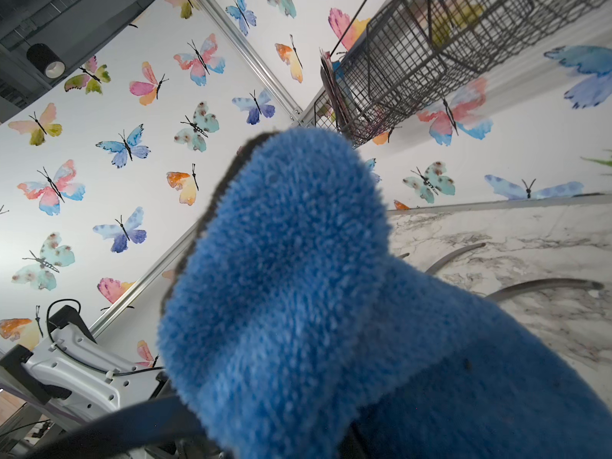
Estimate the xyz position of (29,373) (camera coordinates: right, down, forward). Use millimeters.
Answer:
(-355, 172, 299)

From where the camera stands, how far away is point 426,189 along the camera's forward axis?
0.704 meters

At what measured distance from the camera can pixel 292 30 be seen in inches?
24.81

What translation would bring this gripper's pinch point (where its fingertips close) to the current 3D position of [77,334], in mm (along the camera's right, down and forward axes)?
(-316, 86, 235)

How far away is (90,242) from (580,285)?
3.315ft

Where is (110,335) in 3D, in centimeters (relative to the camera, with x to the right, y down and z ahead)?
(-56.2, 28.4, 68.8)

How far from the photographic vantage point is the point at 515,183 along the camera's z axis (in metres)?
0.522

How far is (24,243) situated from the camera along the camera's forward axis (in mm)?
625

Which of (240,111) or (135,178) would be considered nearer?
(135,178)

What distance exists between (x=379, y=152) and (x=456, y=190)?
21.2 centimetres

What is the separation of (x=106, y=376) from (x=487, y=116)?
0.696 metres

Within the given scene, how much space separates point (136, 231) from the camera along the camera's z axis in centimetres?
72.8

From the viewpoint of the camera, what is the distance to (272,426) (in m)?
0.044

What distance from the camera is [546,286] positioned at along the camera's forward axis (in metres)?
0.361

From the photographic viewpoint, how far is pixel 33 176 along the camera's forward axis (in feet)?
2.099

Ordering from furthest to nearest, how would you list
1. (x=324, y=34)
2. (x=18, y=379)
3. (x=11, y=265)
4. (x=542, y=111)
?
1. (x=11, y=265)
2. (x=324, y=34)
3. (x=542, y=111)
4. (x=18, y=379)

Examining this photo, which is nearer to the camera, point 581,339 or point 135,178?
point 581,339

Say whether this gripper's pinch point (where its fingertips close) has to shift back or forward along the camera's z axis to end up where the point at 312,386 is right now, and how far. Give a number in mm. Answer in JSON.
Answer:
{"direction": "back", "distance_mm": 49}

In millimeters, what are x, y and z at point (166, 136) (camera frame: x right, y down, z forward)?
(-433, -269, 755)

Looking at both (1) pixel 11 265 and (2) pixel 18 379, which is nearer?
(2) pixel 18 379

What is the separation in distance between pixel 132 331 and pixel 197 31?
2.853 feet

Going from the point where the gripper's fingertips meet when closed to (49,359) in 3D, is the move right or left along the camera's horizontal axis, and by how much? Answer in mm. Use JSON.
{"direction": "left", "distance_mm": 324}

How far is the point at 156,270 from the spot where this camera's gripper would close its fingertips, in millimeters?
746

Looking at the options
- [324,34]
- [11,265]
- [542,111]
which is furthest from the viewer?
[11,265]

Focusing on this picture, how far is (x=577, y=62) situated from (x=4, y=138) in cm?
117.9

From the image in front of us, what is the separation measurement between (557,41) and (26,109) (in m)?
1.124

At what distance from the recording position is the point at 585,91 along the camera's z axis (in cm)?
36.5
